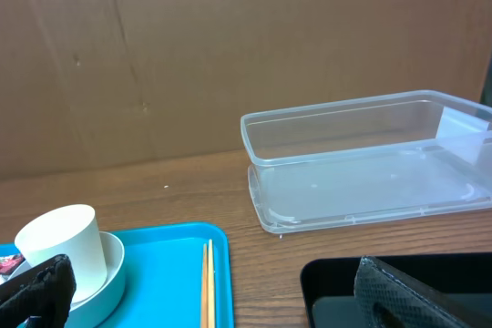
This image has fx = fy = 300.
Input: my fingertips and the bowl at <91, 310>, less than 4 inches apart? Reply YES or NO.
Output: NO.
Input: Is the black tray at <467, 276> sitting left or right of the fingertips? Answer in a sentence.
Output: For alignment with the black tray at <467, 276>, the direction of travel is right.
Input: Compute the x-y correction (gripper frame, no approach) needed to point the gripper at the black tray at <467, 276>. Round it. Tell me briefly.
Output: Move 22 centimetres right and 12 centimetres down.
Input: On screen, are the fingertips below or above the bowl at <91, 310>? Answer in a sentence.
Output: In the photo, the fingertips are above the bowl at <91, 310>.
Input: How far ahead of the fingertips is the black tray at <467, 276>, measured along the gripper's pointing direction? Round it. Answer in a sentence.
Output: To be level with the black tray at <467, 276>, the gripper must still advance 12 centimetres.
